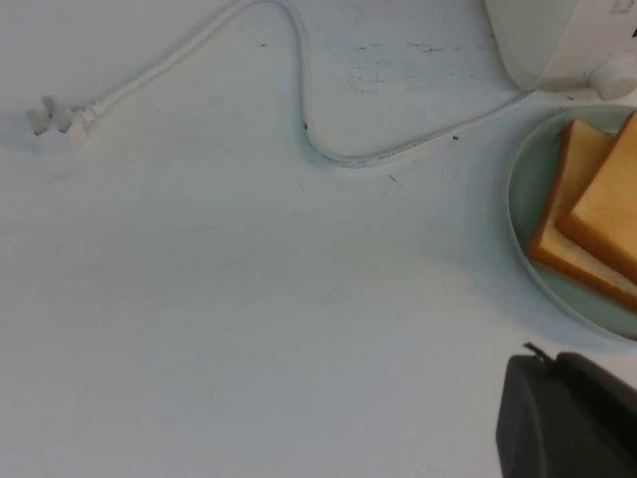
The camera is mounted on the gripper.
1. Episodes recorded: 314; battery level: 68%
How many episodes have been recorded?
314 episodes have been recorded.
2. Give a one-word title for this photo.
Bread
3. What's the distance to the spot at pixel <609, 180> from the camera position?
~15.1 inches
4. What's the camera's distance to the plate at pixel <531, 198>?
~16.7 inches
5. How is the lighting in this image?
Soft and fairly dim
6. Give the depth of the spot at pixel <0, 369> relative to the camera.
~13.9 inches
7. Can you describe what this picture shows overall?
A white tabletop with some dark marks and scratches fills most of the view, with a white cord and plug lying across its far side. On the right, slices of bread sit on a pale green plate near the base of a white appliance. A dark gripper part pokes in at the bottom right corner.
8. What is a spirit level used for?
It is used to check whether a surface is perfectly horizontal or vertical.
